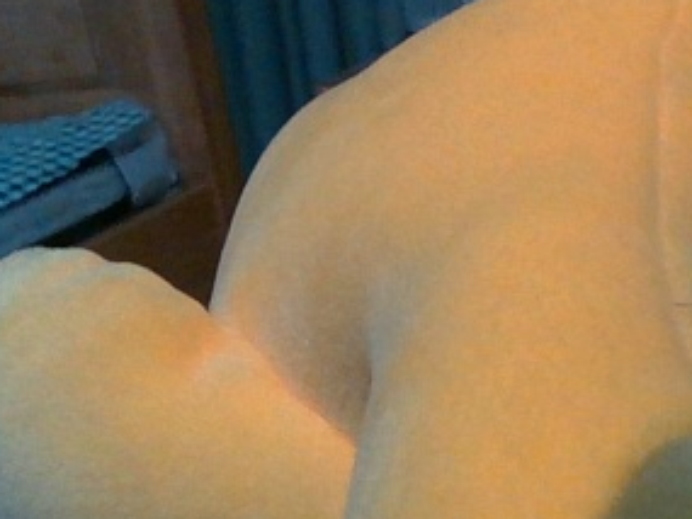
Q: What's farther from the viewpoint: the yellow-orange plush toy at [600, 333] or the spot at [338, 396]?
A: The spot at [338, 396].
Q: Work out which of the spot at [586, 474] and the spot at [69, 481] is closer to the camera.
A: The spot at [586, 474].
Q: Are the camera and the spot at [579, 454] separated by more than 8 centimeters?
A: No.
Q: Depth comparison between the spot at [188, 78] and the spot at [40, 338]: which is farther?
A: The spot at [188, 78].
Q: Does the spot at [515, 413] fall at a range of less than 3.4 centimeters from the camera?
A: No.
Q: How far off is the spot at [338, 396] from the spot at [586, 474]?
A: Around 5.2 centimeters.
